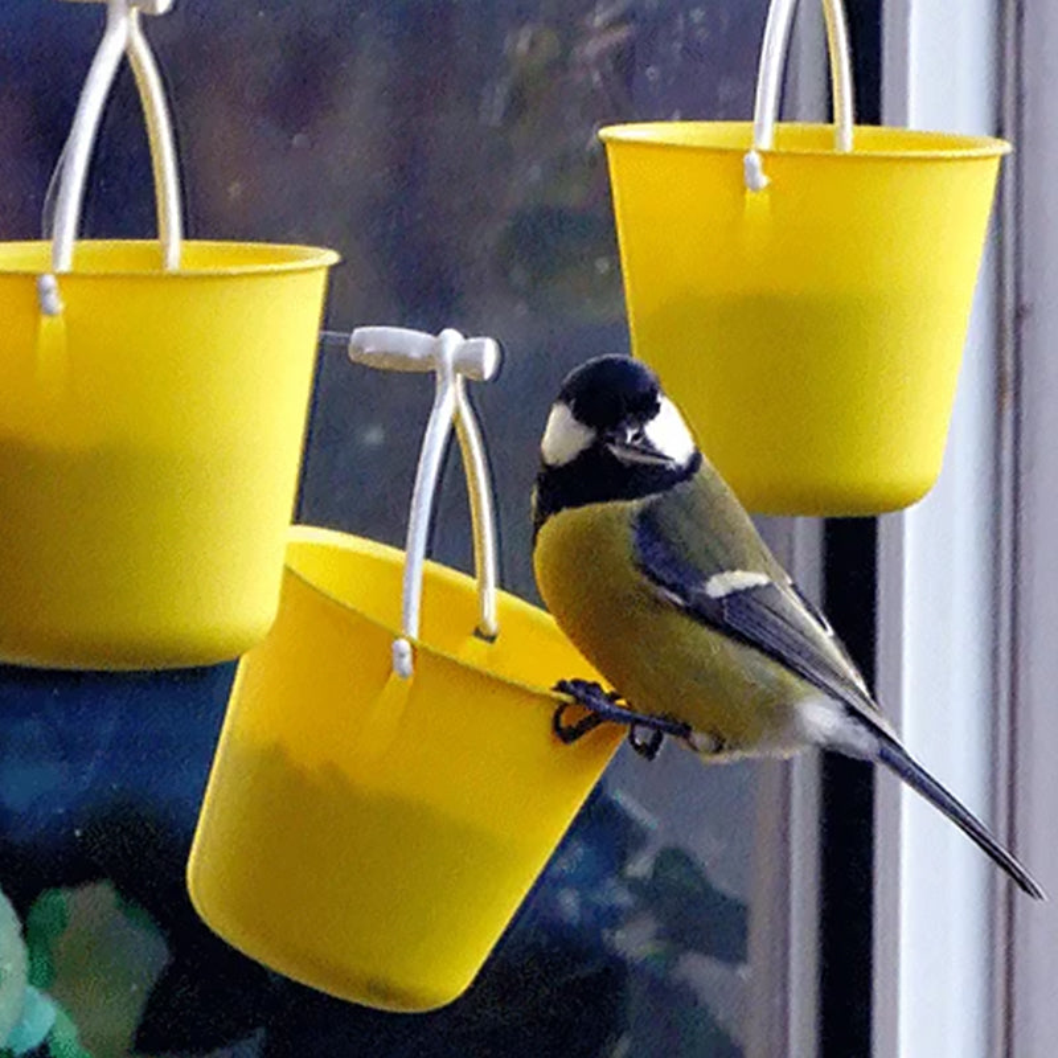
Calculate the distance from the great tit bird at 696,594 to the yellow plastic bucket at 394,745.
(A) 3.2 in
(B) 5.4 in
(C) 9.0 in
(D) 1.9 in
(A)
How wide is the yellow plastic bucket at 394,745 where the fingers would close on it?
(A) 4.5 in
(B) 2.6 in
(B)
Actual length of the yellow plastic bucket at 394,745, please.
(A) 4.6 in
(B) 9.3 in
(A)
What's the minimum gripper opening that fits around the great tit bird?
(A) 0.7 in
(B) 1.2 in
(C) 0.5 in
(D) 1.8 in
(D)
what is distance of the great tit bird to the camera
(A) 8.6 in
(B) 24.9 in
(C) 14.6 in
(B)
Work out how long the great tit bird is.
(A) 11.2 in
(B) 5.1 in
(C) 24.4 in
(B)
